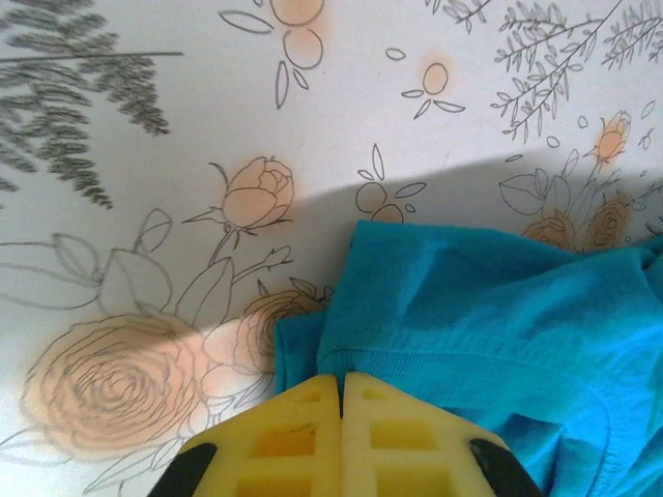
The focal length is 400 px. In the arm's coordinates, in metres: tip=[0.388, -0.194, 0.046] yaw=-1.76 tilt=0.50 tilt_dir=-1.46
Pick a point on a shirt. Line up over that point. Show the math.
Shirt: pixel (487, 311)
Spot straight below the gripper: (308, 355)
Offset right in the image ≈ 0.048 m
Offset up in the image ≈ 0.008 m
Image right, in the arm's axes = (cos(yaw), sin(yaw)) = (cos(-1.76), sin(-1.76)) = (-0.188, -0.982)
Image up, in the arm's axes = (-sin(yaw), cos(yaw)) = (0.982, -0.188)
Move = offset right × image right + offset up × image up = 0.048 × (-0.188, -0.982) + 0.008 × (0.982, -0.188) = (-0.001, -0.049) m
New position = tip + move = (0.388, -0.194) + (-0.001, -0.049) = (0.387, -0.243) m
Length of the move = √((-0.001)² + (-0.049)²) = 0.049 m
Already lined up (within 0.02 m)? 0.049 ≥ 0.02, so no
